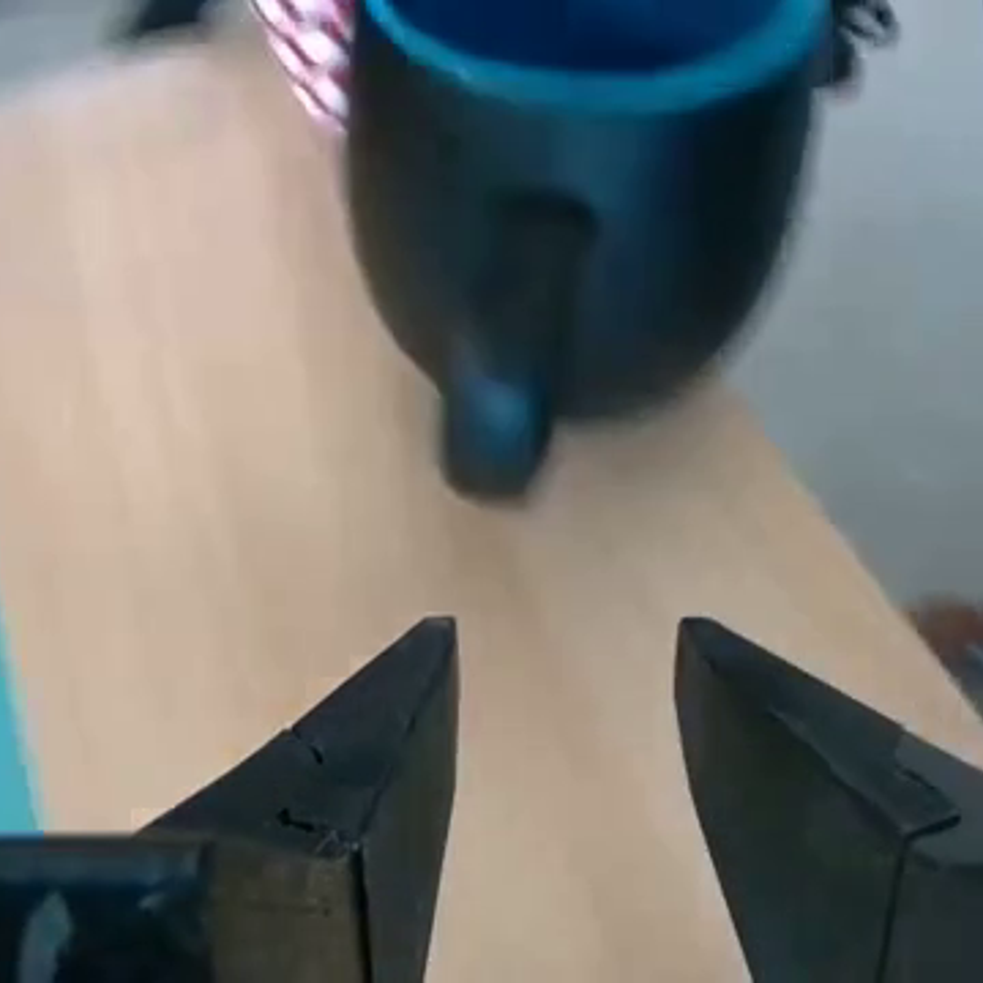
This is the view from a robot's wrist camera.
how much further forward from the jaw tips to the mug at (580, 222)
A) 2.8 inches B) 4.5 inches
A) 2.8 inches

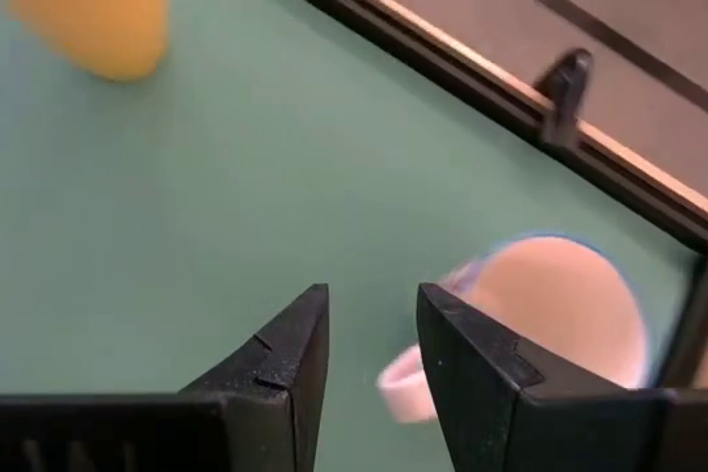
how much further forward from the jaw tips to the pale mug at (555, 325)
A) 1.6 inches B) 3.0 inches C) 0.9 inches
B) 3.0 inches

